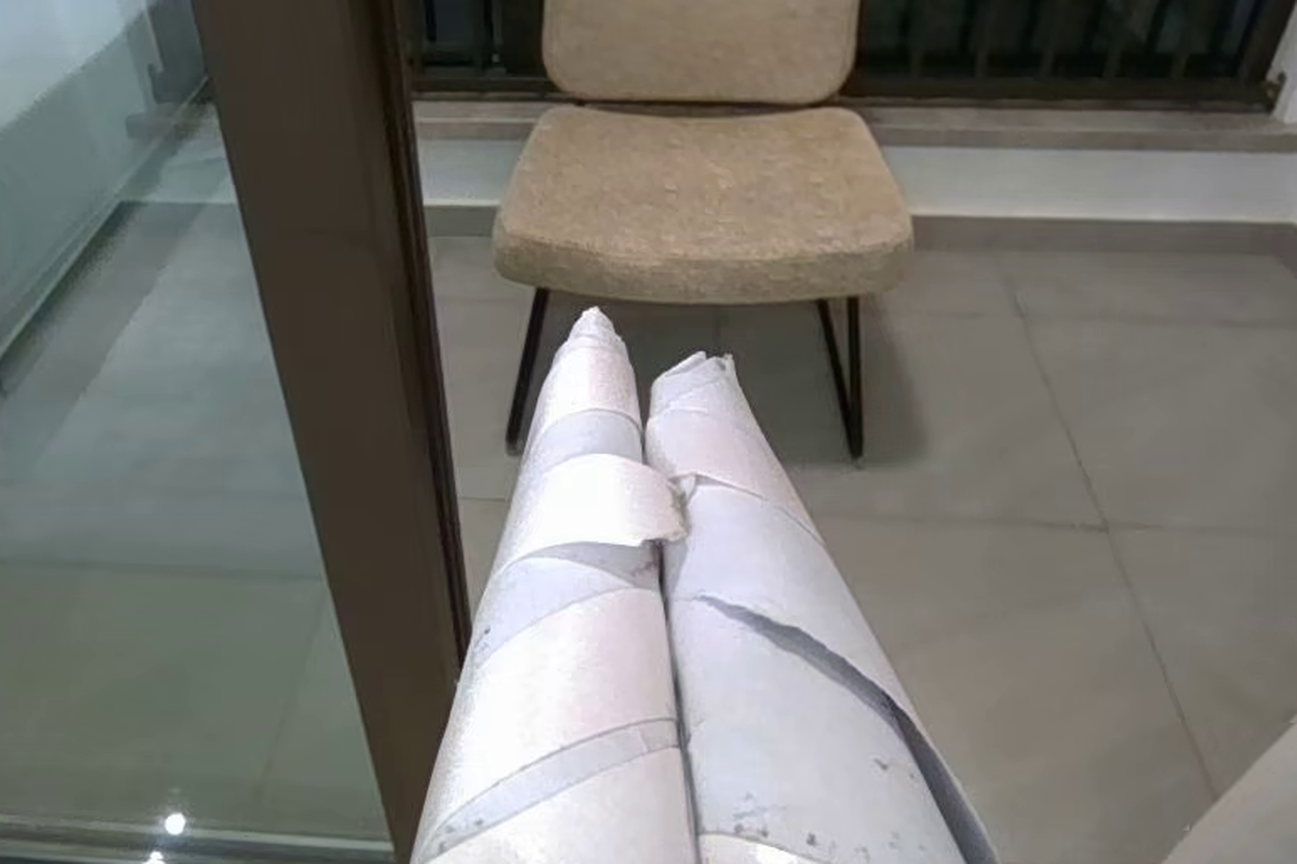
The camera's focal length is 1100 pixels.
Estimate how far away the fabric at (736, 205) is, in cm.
173.1
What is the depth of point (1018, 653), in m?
1.58
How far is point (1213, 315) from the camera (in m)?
2.16
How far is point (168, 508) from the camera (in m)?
0.85
